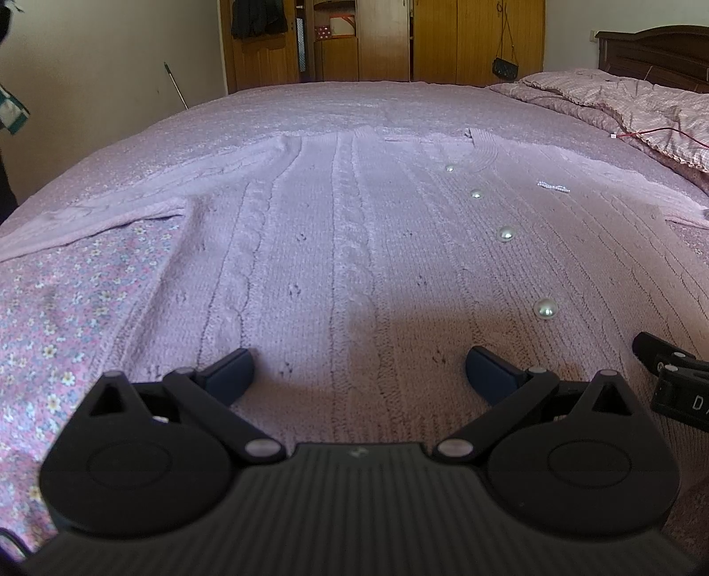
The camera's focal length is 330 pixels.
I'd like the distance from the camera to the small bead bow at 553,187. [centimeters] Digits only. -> 29.2
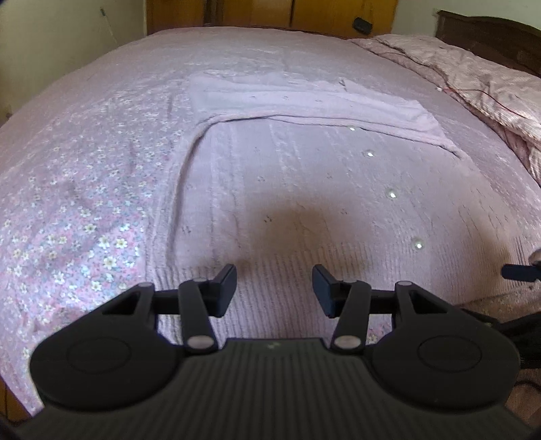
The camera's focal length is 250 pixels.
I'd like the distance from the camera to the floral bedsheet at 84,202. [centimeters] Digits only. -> 19.5
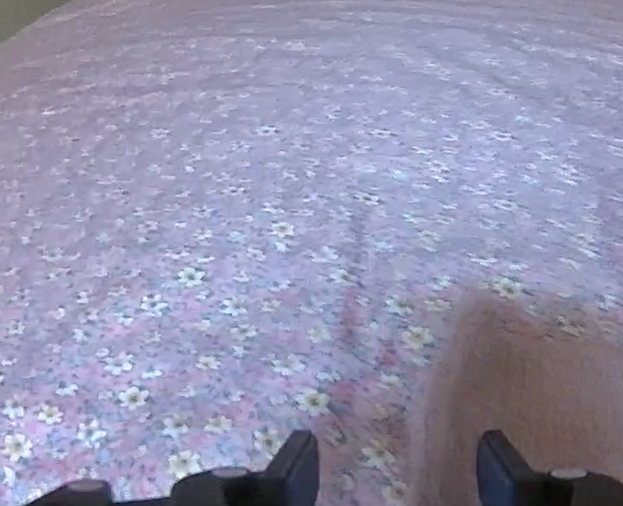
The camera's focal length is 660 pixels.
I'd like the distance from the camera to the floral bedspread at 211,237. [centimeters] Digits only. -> 30.9
